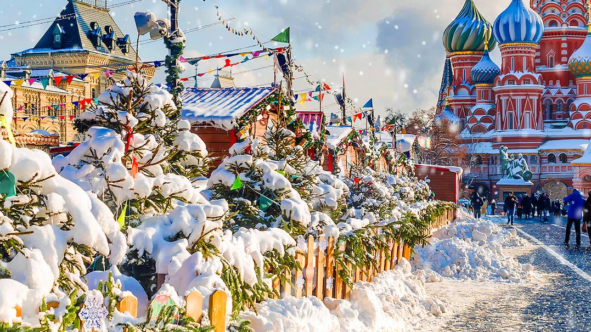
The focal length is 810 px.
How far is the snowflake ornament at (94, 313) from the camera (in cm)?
376.0
